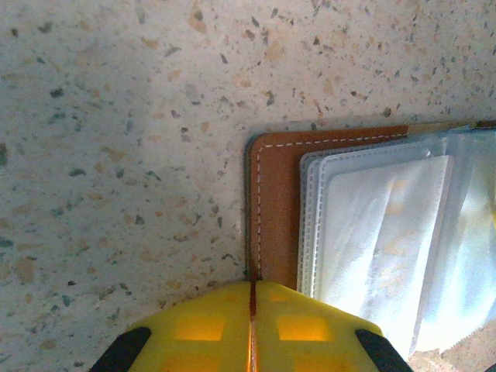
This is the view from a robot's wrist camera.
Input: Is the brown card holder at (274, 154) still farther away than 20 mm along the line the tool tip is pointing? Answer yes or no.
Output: No.
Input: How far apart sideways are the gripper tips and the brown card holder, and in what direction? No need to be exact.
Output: 6 mm right.
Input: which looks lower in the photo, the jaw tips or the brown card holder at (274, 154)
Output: The jaw tips.
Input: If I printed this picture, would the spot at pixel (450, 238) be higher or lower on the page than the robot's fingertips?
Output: Higher.
